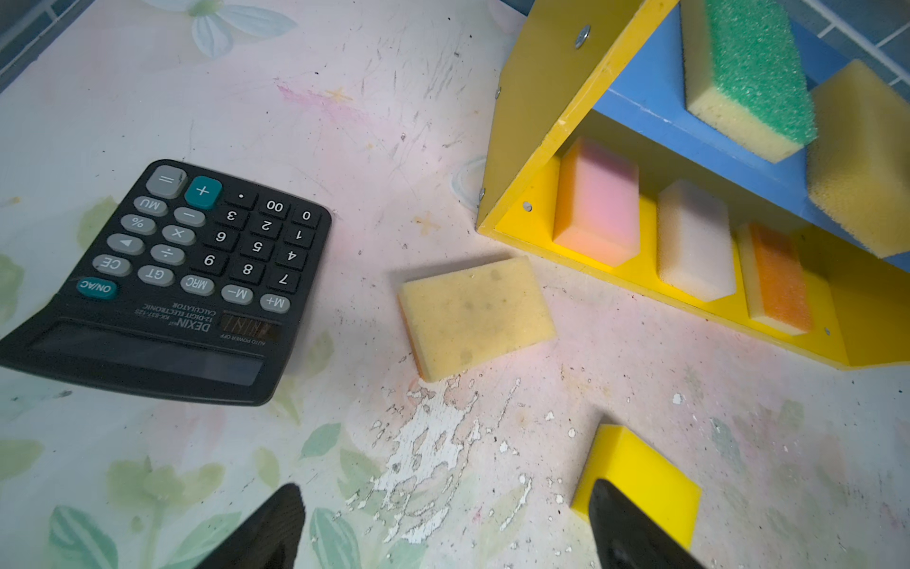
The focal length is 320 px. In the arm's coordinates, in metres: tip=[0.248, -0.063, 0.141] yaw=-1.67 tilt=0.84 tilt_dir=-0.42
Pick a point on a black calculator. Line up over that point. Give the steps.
Black calculator: at (195, 276)
Where the gripper would land: (372, 456)
Error right in the image: about -0.114 m
Error up in the image: about 0.099 m
Image right, in the arm's axes = (cos(yaw), sin(yaw)) = (cos(-1.67), sin(-1.67)) = (-0.099, -0.995)
Image up, in the arm's axes = (-sin(yaw), cos(yaw)) = (0.995, -0.099)
Move = error right * image right + error up * image up = -0.114 * (-0.099, -0.995) + 0.099 * (0.995, -0.099) = (0.110, 0.104) m
Goal = tip + move = (0.248, -0.063) + (0.110, 0.104) = (0.358, 0.041) m
Length of the move = sqrt(0.110^2 + 0.104^2) = 0.151 m
Lined up already (within 0.02 m)? 0.151 >= 0.02, so no
